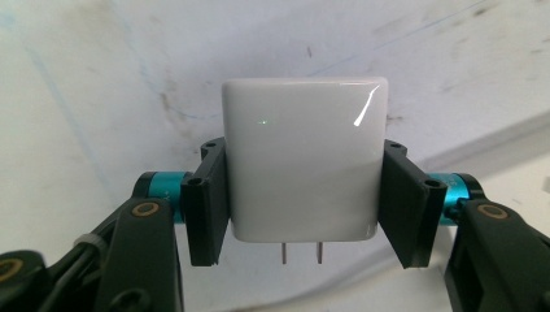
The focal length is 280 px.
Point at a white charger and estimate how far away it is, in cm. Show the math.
Location: (304, 125)
Edge pixels: (305, 78), (305, 241)
Apparent size = 241 - 78 = 163 px
Real size ~ 5.2 cm
Depth = focal length * real size / apparent size = 280 * 5.2 / 163 = 8.9 cm
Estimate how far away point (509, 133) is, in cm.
16.3
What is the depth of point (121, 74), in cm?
15.7
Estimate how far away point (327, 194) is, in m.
0.09
